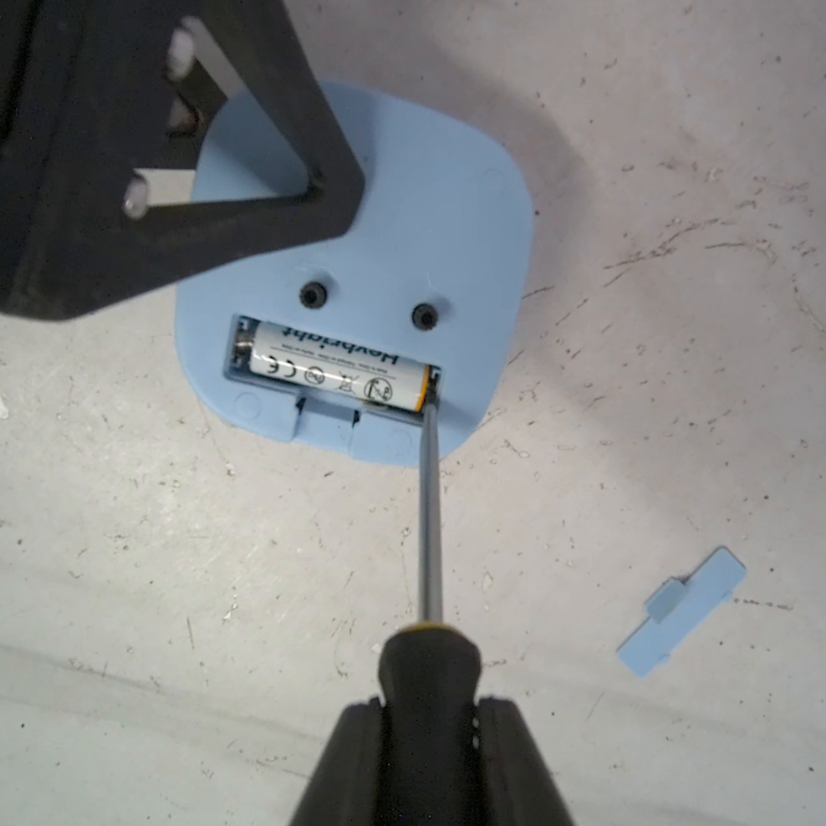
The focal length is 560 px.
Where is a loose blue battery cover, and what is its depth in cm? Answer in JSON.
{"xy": [683, 613], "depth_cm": 22.2}
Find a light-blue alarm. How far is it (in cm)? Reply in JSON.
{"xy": [413, 183], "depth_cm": 14.4}
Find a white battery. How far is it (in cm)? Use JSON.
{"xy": [335, 364], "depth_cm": 15.4}
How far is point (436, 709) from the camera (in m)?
0.09
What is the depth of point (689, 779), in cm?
24.1
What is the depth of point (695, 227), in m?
0.19
